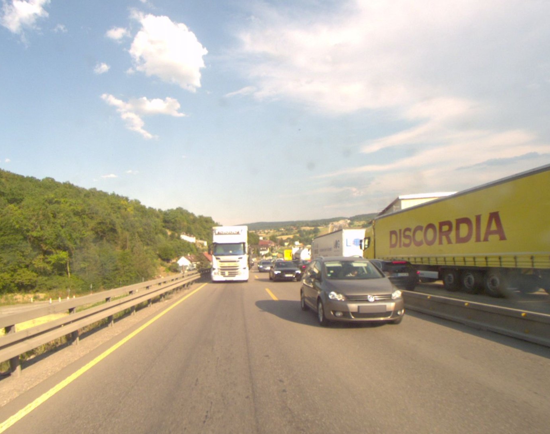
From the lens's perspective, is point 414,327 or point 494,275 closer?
point 414,327

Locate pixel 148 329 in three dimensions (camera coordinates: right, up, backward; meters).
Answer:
(-3.21, -2.82, -8.55)

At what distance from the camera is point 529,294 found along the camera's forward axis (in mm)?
14618

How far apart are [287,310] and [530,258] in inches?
289

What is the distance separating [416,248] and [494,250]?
545 centimetres

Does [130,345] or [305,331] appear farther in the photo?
[305,331]

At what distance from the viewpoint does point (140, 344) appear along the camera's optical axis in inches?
272

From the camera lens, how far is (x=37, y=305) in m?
65.2

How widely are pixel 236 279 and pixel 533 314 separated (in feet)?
53.6

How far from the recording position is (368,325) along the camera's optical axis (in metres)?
8.88

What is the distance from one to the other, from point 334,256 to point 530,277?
2201 cm

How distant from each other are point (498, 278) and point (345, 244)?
1806 centimetres

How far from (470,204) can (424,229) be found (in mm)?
3386

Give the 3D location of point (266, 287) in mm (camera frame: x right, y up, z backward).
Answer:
(-623, -4162, -21034)

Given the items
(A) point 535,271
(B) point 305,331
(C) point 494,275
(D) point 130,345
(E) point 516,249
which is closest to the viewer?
(D) point 130,345

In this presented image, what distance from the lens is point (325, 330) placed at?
832 centimetres

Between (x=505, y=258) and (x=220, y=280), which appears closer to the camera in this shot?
(x=505, y=258)

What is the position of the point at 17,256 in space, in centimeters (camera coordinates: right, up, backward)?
(-5631, -849, -7252)

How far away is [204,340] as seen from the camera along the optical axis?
731cm

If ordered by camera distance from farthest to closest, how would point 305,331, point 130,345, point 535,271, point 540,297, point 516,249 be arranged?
point 540,297, point 516,249, point 535,271, point 305,331, point 130,345

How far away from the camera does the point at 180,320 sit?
9905 mm

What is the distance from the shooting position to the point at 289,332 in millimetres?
8201

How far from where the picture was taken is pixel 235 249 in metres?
26.2
